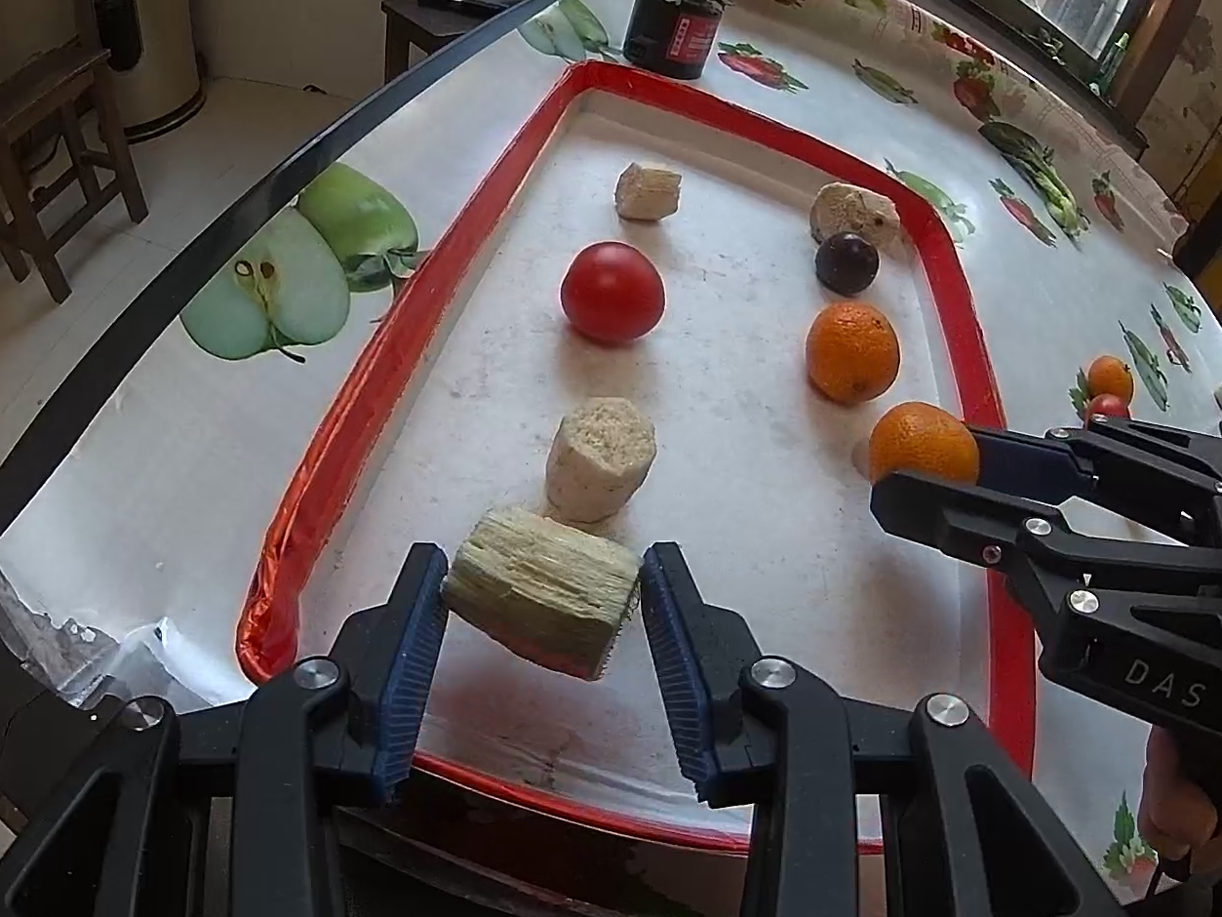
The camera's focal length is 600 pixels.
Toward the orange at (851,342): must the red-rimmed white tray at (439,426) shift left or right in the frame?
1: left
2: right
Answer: 2
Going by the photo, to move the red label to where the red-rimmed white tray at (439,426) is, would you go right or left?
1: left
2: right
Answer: 1
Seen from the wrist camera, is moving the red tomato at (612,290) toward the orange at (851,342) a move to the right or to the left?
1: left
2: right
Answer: 2
